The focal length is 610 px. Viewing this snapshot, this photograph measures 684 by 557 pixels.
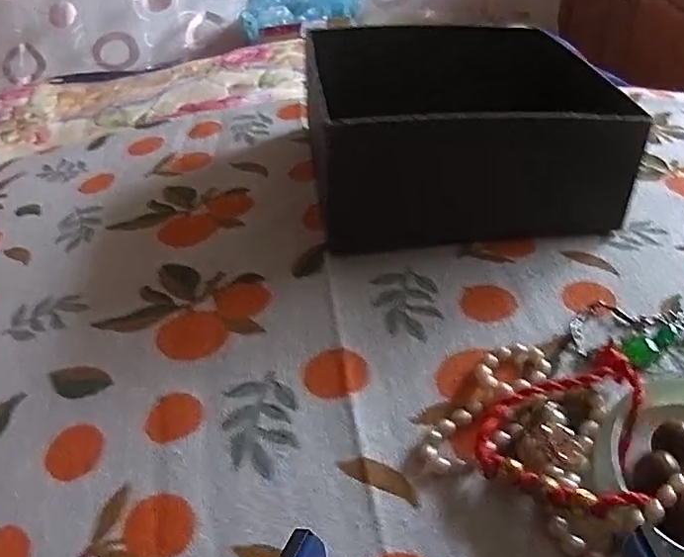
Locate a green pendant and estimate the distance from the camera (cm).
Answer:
(641, 347), 18.7 cm

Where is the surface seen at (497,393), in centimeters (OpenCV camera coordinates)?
(4.5, 3.3, 17.1)

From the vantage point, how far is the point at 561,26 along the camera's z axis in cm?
211.4

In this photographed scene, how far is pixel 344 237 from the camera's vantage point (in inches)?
9.02

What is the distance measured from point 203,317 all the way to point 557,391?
12.3 cm

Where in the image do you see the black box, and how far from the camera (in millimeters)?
(477,189), 223 millimeters

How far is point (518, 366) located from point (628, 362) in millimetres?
38

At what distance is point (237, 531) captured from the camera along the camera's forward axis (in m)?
0.148

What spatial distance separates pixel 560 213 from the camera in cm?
23.3

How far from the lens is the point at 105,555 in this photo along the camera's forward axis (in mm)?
143

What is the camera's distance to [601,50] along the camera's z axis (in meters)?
1.917

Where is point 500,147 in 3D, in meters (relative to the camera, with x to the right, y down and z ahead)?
(0.055, -0.048, 0.211)

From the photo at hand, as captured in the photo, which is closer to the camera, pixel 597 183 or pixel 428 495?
pixel 428 495

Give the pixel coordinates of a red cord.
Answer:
[556, 397]

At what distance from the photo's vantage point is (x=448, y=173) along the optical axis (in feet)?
0.711

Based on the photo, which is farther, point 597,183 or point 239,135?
point 239,135

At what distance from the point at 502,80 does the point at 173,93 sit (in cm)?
103.7

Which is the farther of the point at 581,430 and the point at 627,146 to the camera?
the point at 627,146

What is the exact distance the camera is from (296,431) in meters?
0.172

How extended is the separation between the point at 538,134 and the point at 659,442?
4.63 inches
